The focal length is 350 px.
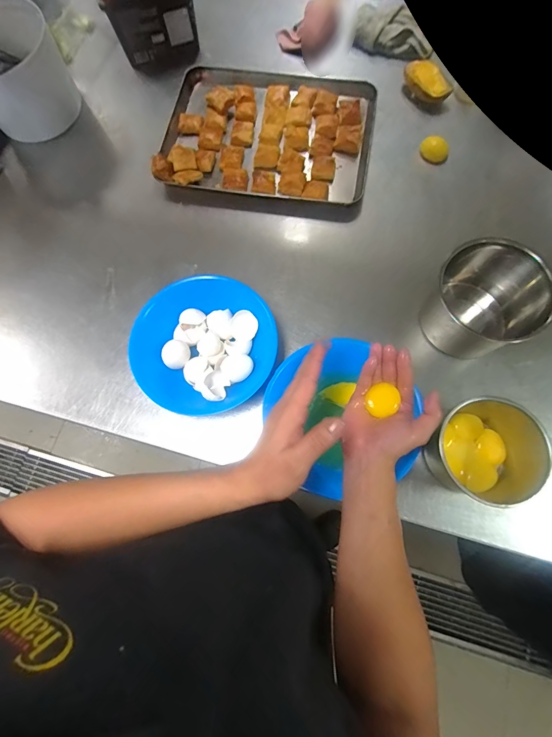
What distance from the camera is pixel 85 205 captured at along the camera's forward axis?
684mm

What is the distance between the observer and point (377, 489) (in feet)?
1.201

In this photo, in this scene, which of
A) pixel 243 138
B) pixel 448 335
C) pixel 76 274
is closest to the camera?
pixel 448 335

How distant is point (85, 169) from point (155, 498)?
2.300ft

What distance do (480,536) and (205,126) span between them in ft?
2.858

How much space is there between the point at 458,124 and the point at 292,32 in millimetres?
426

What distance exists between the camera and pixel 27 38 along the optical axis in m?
0.680

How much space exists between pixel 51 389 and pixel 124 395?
0.128 m

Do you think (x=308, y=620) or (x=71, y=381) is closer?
(x=308, y=620)

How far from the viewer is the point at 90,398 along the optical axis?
0.571 m

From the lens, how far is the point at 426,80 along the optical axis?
0.683 meters

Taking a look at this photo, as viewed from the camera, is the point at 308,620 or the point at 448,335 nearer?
the point at 308,620

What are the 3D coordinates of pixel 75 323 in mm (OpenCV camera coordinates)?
(-351, -78, 605)

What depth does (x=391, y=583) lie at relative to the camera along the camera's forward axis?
0.332m

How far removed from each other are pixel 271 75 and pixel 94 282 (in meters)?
0.583

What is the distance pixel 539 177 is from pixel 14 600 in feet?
3.030

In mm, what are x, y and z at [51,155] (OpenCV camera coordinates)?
(-462, -438, 710)

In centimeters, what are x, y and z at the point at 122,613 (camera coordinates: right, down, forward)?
(-9.6, 15.2, 21.5)

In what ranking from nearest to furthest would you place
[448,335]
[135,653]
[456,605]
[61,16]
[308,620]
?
[135,653] → [308,620] → [448,335] → [61,16] → [456,605]

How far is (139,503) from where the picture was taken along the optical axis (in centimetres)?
32.4

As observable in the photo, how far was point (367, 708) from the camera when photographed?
28.0 centimetres

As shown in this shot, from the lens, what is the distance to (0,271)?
0.646 metres

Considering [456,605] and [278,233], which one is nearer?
[278,233]
